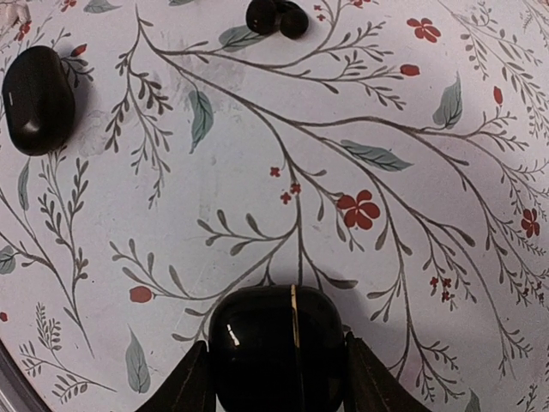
Calculate the distance from point (116,400) to point (90,175). (in inches) Return JSON.
Answer: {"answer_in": 4.1}
What distance is point (243,35) from the camera at, in inches? Return JSON.
Answer: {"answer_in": 4.5}
Can you tell how far point (310,229) is from the camera, in inches? Return JSON.
Answer: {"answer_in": 4.1}
